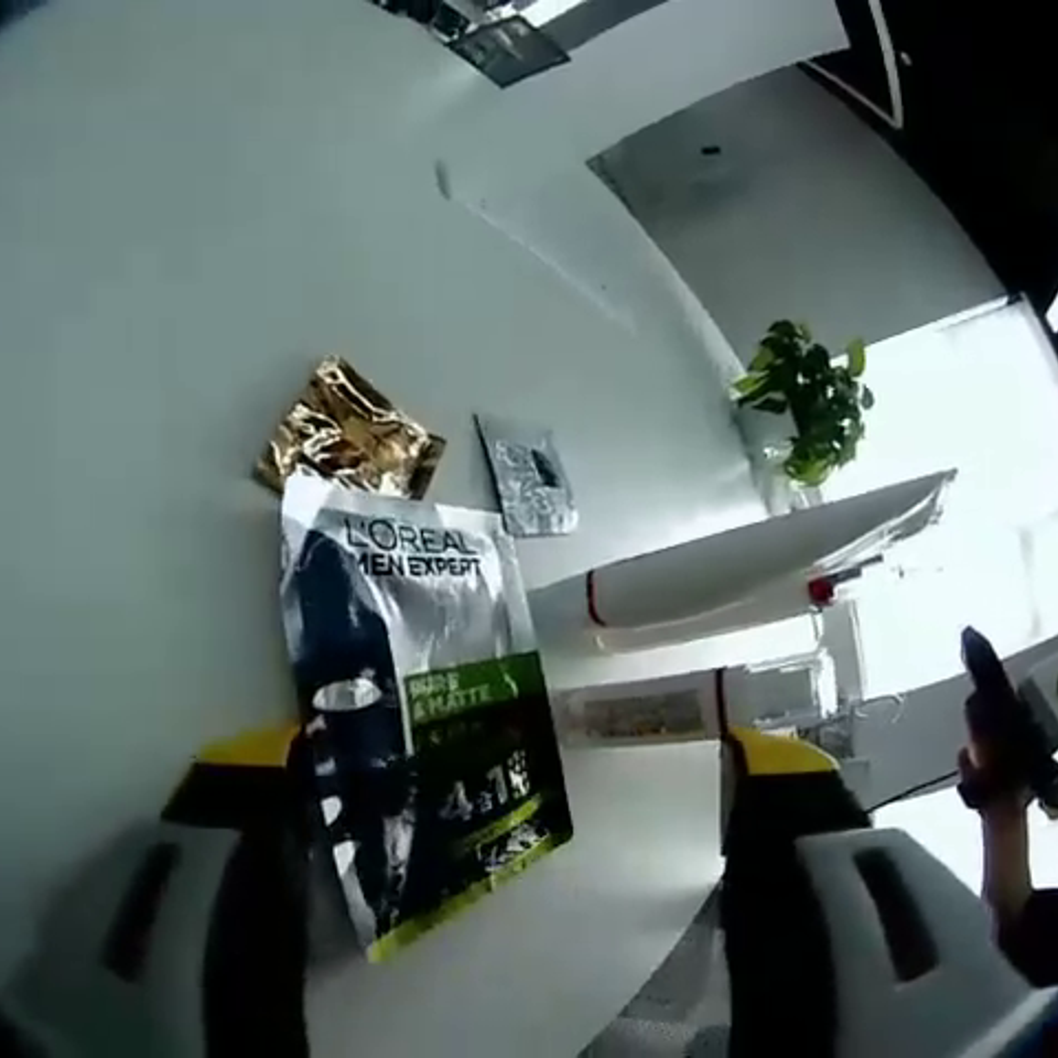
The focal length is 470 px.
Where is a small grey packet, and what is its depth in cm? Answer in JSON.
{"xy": [530, 479], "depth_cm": 24.1}
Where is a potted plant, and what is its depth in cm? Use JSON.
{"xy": [814, 397], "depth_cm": 80.0}
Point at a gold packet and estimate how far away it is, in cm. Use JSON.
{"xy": [344, 435], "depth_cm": 16.0}
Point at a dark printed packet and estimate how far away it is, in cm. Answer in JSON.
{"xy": [417, 671], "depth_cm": 15.3}
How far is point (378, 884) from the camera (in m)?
0.111
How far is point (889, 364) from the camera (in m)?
1.777
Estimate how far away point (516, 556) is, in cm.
21.9
